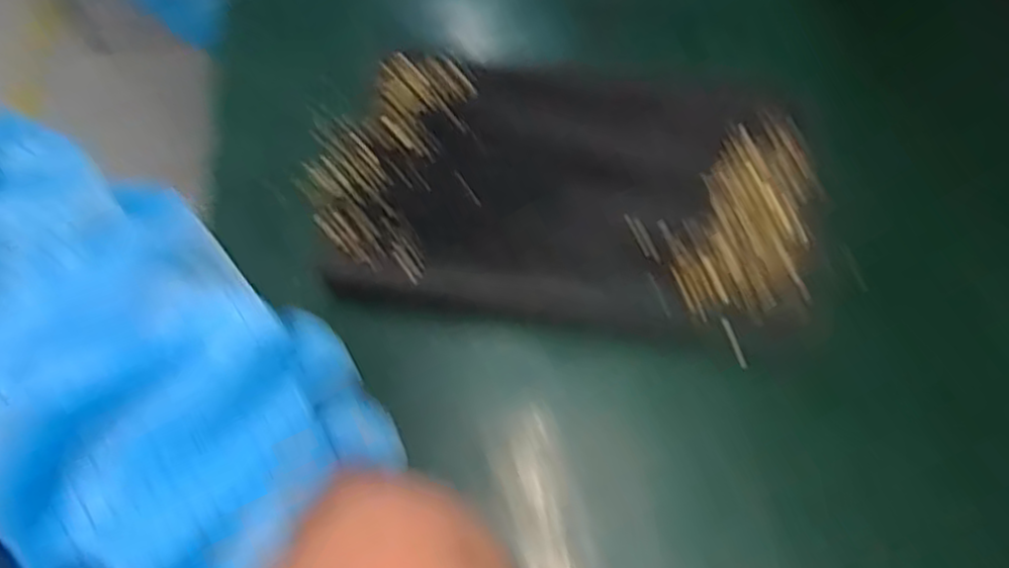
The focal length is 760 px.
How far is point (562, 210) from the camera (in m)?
0.384
